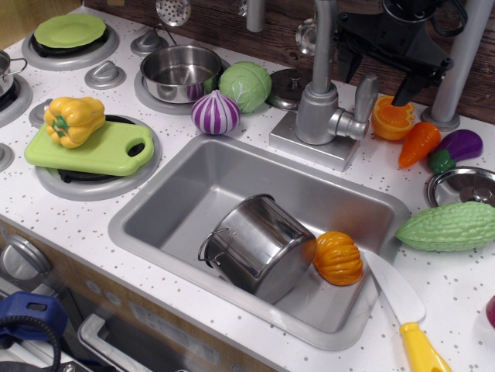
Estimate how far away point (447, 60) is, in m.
0.388
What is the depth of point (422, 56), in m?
0.390
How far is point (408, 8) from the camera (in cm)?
34.4
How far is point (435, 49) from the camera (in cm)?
39.2
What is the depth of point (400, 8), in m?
0.352
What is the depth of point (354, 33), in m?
0.413
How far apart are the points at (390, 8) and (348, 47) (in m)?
0.065
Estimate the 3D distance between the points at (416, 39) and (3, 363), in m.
0.379
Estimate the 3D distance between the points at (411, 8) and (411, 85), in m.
0.085
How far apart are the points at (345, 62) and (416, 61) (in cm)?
6.2
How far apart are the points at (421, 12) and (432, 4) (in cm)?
1.3
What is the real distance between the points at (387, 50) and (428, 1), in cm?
5.8
